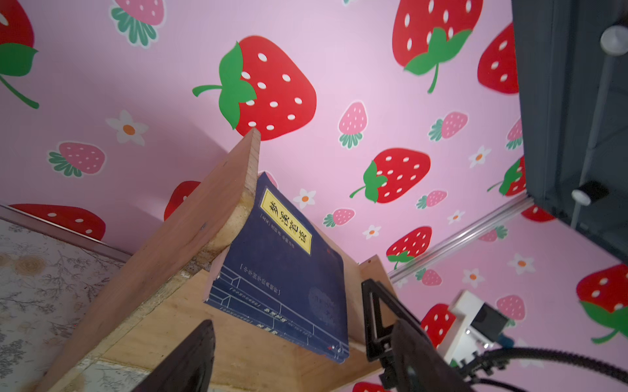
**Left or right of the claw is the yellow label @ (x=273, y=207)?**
left

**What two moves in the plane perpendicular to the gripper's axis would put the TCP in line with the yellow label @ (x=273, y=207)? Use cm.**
3.4 left / 3.2 down

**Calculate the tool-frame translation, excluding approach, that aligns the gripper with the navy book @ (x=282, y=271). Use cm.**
2.1 left / 6.9 down

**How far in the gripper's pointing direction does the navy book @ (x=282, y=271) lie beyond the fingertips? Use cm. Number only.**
11.2

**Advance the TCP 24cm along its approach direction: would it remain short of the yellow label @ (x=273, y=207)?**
no

